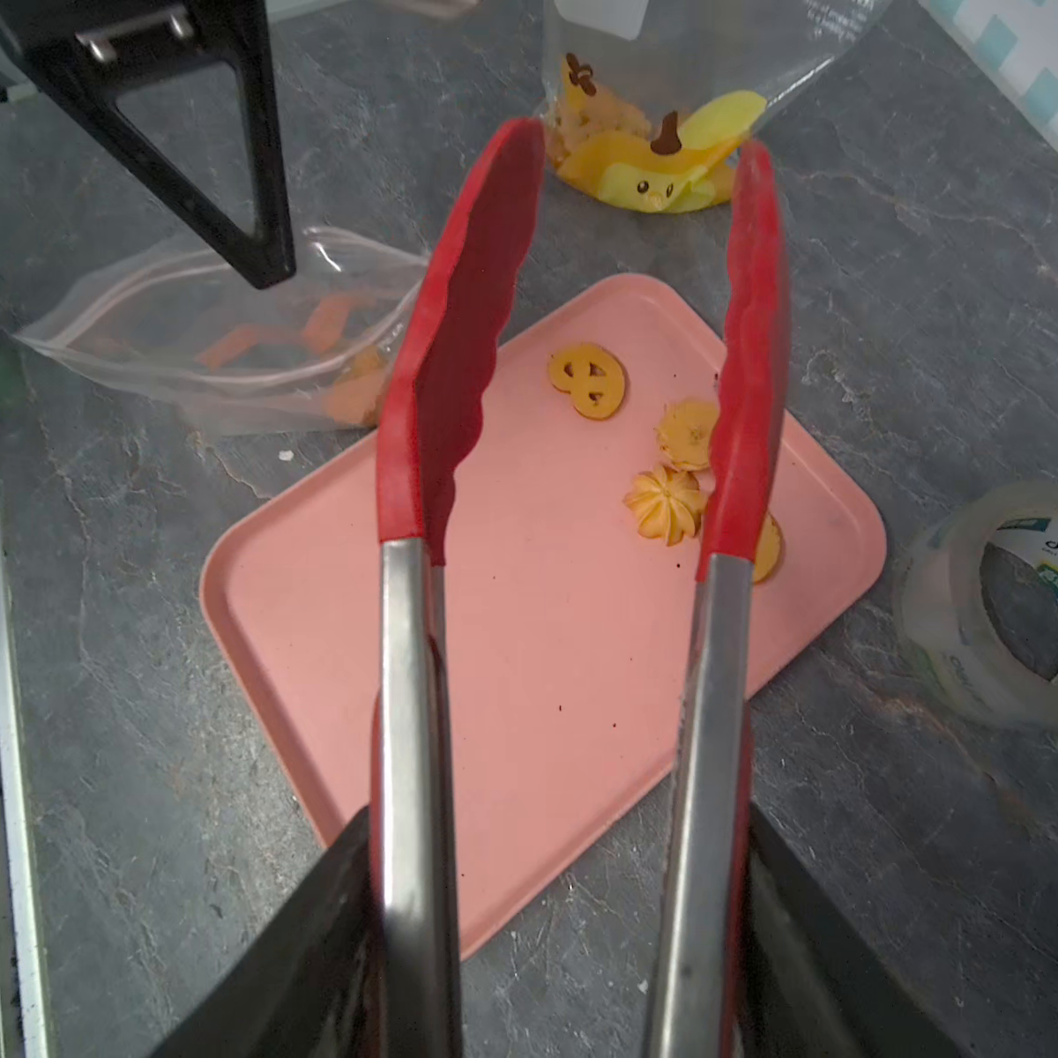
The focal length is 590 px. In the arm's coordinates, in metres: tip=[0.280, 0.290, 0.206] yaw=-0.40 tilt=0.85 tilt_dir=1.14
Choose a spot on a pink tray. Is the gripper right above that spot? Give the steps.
Pink tray: pixel (565, 597)
Going straight down, the gripper lands at: (549, 798)
Offset right in the image ≈ 0.007 m
Offset up in the image ≈ 0.089 m
Image right, in the arm's axes = (cos(yaw), sin(yaw)) = (cos(-0.40), sin(-0.40)) = (0.921, -0.389)
Image up, in the arm's axes = (-sin(yaw), cos(yaw)) = (0.389, 0.921)
Move = offset right × image right + offset up × image up = 0.007 × (0.921, -0.389) + 0.089 × (0.389, 0.921) = (0.041, 0.079) m
Target = tip + move = (0.280, 0.290) + (0.041, 0.079) = (0.321, 0.369) m
Length of the move = √(0.041² + 0.079²) = 0.089 m
Lined up (within 0.02 m)? 0.089 ≥ 0.02, so no
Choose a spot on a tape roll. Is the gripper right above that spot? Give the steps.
Tape roll: pixel (1046, 523)
Going straight down, the gripper lands at: (549, 798)
Offset right in the image ≈ 0.237 m
Offset up in the image ≈ 0.115 m
Image right, in the arm's axes = (cos(yaw), sin(yaw)) = (cos(-0.40), sin(-0.40)) = (0.921, -0.389)
Image up, in the arm's axes = (-sin(yaw), cos(yaw)) = (0.389, 0.921)
Move = offset right × image right + offset up × image up = 0.237 × (0.921, -0.389) + 0.115 × (0.389, 0.921) = (0.263, 0.014) m
Target = tip + move = (0.280, 0.290) + (0.263, 0.014) = (0.543, 0.304) m
Length of the move = √(0.263² + 0.014²) = 0.263 m
Lined up (within 0.02 m)? 0.263 ≥ 0.02, so no
